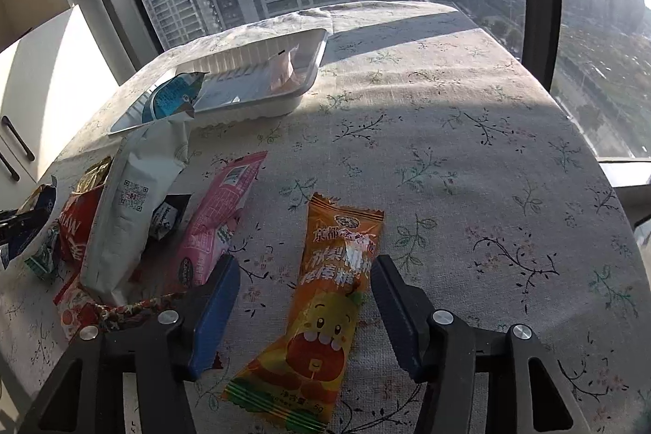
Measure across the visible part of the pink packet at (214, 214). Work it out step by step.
Actual size ≈ 2.7 cm
Endpoints: (197, 207), (236, 223)
Size in pixels = sqrt((236 - 197)^2 + (223 - 207)^2) = 42 px
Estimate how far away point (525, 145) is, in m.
0.170
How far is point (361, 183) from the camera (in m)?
0.185
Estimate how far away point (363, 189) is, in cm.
18.1
